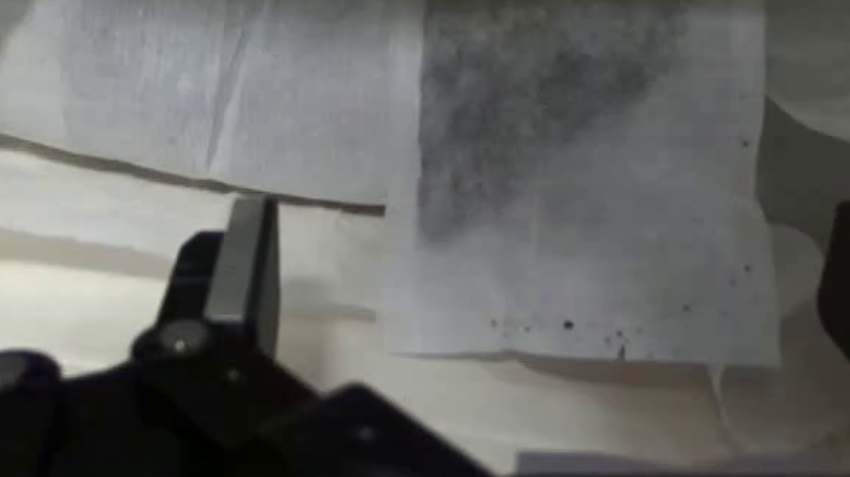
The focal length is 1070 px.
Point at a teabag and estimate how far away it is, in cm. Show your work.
Location: (575, 70)
Opposite edges: (394, 137), (758, 137)
Size in pixels = 758 - 394 = 364 px
Real size: about 6.1 cm
Distance = focal length * real size / size in pixels = 1070 * 6.1 / 364 = 17.9 cm
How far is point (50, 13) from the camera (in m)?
0.198
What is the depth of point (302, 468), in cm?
9.1
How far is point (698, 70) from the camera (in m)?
0.180
